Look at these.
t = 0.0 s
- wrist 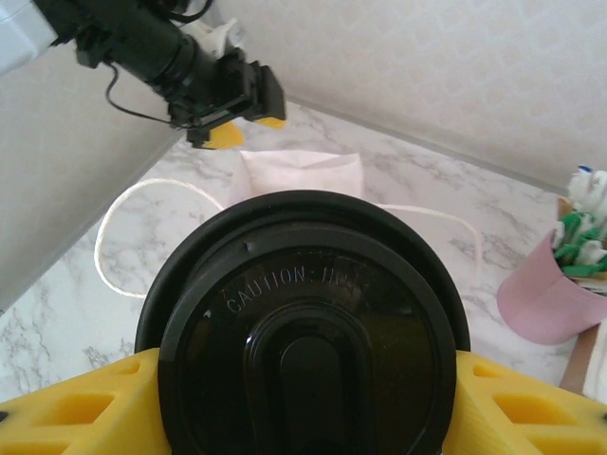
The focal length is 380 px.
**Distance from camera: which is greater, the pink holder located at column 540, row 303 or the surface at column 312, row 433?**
pink holder located at column 540, row 303

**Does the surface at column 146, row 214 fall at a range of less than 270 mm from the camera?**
No.

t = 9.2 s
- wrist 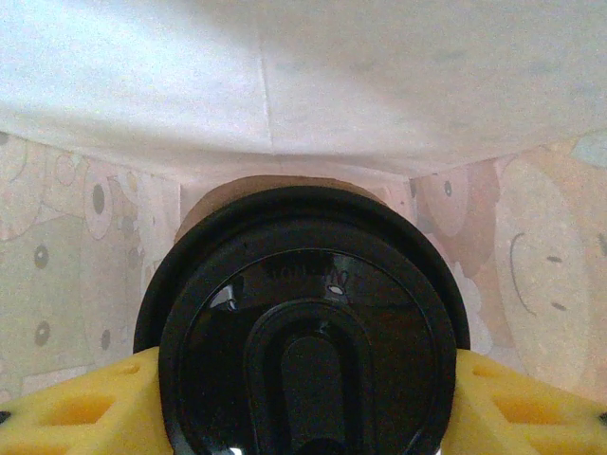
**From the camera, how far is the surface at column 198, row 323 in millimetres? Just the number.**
75

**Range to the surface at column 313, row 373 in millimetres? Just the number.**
73

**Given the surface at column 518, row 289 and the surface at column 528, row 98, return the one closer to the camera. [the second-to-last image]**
surface at column 518, row 289

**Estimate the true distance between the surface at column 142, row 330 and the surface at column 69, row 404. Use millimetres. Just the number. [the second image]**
22

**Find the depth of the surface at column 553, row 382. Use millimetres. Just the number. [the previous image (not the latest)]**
467

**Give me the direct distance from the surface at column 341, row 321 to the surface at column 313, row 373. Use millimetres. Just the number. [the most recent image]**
12

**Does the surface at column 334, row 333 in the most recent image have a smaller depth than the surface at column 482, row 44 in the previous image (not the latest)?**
Yes.

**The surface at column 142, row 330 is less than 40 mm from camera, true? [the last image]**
No.

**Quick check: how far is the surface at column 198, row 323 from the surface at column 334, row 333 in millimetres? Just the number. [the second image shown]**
27

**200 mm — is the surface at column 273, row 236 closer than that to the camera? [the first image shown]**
Yes.

